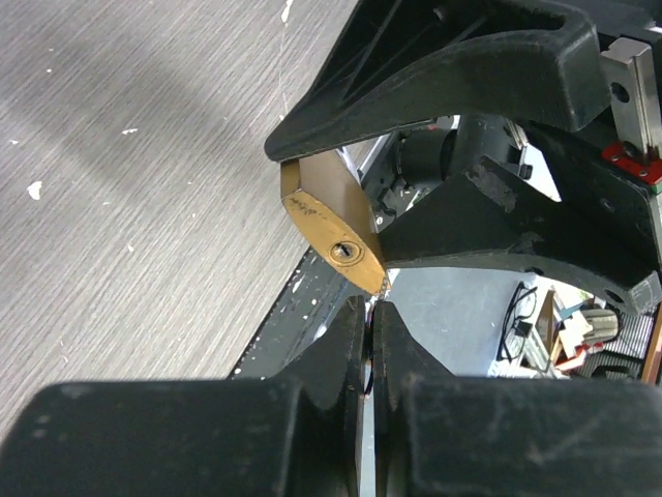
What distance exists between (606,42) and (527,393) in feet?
0.341

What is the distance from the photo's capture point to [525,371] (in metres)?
0.842

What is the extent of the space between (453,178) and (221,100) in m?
0.207

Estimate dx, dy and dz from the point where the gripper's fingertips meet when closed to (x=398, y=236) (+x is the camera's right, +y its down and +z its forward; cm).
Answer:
(2.1, -2.4, 5.9)

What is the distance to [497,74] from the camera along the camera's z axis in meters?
0.098

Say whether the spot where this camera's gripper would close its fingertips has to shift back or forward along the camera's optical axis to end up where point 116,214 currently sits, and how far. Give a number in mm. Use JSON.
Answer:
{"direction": "forward", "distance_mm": 154}

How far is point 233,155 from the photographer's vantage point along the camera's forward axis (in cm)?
35.5

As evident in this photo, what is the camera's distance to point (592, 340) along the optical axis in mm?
2895

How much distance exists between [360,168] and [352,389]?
38.9cm

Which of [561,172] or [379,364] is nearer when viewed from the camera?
[379,364]

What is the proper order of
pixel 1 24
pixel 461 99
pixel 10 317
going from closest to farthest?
1. pixel 461 99
2. pixel 1 24
3. pixel 10 317

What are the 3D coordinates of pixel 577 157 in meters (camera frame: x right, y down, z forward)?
(0.075, -0.028, 0.130)

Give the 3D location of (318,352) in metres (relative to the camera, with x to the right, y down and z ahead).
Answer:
(-0.003, 0.022, 0.094)

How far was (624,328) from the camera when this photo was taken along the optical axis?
328.2 centimetres

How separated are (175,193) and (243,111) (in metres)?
0.085

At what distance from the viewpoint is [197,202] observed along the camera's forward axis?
340 millimetres

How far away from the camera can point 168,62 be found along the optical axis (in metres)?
0.312

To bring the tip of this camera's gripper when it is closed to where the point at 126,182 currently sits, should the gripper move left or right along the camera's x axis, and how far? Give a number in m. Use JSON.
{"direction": "left", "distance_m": 0.144}

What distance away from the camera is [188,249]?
0.341 m

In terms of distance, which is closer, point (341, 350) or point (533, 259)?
point (341, 350)

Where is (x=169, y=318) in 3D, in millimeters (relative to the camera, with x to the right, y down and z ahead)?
(-117, 51, 337)

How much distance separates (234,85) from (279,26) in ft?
0.221

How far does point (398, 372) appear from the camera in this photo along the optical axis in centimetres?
8.1

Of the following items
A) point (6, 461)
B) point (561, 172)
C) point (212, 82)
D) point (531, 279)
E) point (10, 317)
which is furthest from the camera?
point (531, 279)

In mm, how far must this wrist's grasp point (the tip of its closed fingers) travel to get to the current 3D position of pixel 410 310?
411

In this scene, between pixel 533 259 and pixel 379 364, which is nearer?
pixel 379 364

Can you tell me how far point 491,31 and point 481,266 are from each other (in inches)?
4.01
